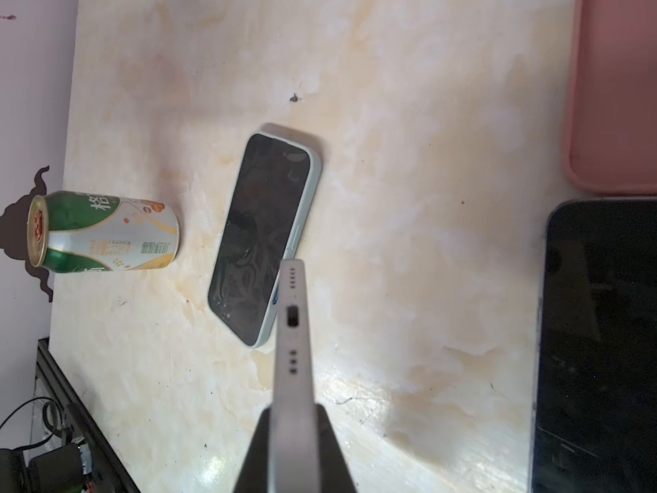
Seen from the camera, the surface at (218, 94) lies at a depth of 28.9 centimeters.
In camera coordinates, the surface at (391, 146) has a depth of 19.7 centimeters.
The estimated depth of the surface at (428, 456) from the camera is 18.5 centimeters.
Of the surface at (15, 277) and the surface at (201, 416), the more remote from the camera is the surface at (15, 277).
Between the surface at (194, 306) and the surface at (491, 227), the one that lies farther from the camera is the surface at (194, 306).
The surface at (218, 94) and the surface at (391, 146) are 18.3 centimeters apart.
